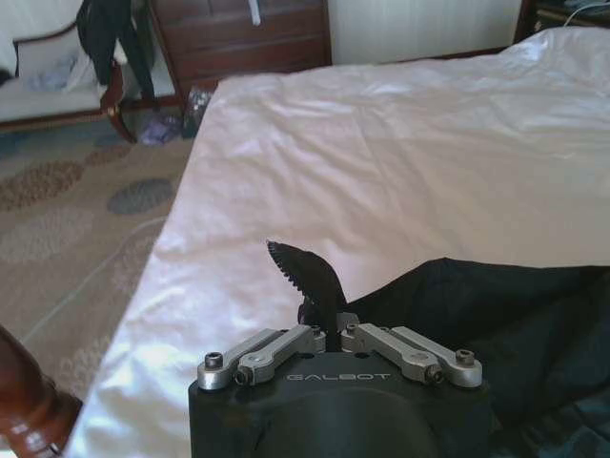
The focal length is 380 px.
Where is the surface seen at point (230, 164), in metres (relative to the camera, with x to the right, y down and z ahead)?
(-0.173, -0.155, 0.844)

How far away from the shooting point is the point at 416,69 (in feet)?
4.059

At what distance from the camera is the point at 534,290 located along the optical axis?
36.6cm

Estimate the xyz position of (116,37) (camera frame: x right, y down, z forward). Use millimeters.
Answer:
(-1111, -1144, 2172)

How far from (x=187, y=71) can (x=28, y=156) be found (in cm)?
128.5

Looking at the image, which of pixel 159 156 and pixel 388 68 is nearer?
pixel 388 68

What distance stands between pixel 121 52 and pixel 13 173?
108.4 cm

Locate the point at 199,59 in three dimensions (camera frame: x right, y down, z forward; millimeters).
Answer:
(-749, -1214, 2605)

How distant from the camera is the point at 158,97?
2993mm

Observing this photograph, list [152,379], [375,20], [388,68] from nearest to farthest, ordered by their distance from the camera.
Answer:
[152,379] < [388,68] < [375,20]

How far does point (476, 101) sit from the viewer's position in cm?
99.1

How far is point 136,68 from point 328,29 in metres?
1.271

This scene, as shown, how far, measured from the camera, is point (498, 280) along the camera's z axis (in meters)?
0.374

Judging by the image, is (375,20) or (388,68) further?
(375,20)

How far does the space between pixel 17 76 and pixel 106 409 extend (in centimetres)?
348.7

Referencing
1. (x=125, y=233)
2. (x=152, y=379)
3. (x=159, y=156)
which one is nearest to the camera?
(x=152, y=379)

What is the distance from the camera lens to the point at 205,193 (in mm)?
751

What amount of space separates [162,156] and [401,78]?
172.6cm

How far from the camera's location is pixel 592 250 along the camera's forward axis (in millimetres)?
519

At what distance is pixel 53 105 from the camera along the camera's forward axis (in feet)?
8.001

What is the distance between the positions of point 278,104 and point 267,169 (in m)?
0.404

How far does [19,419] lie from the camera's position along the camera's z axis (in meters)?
0.515

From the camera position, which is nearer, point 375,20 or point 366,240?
point 366,240
